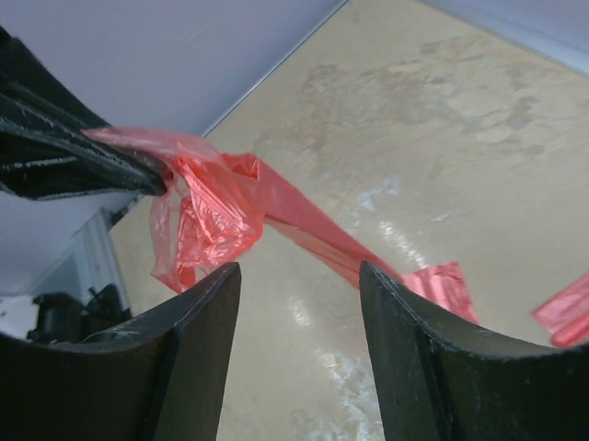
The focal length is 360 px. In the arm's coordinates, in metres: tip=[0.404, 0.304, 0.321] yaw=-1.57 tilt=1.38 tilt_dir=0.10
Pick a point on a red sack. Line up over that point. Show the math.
Red sack: at (230, 195)
Spot straight below the gripper: (422, 356)
Offset right in the picture ≈ -0.023 m
Offset up in the picture ≈ 0.032 m
Picture right, in the arm's axes = (cos(yaw), sin(yaw)) = (cos(-1.57), sin(-1.57)) = (0.001, -1.000)
Picture up, in the arm's axes = (-sin(yaw), cos(yaw)) = (1.000, 0.001)
Move = offset right × picture right + offset up × picture up = -0.023 × (0.001, -1.000) + 0.032 × (1.000, 0.001) = (0.032, 0.023) m
Target = tip + move = (0.404, 0.304) + (0.032, 0.023) = (0.436, 0.327) m
Distance to move = √(0.032² + 0.023²) = 0.039 m
Lined up to begin with (within 0.02 m)? 0.039 ≥ 0.02, so no
